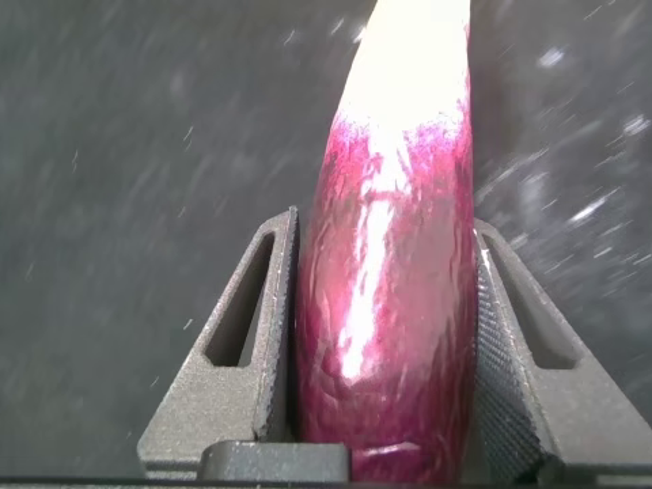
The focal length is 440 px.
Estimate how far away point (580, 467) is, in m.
0.067
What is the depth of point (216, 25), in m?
0.167
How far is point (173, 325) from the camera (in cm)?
14.6
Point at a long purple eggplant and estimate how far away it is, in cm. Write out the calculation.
Position in the image: (387, 269)
Edge pixels: (307, 241), (472, 241)
Apparent span = 472 − 307 = 165 px
True span ≈ 3.8 cm
Depth = focal length × true span ÷ apparent span = 440 × 3.8 ÷ 165 = 10.1 cm
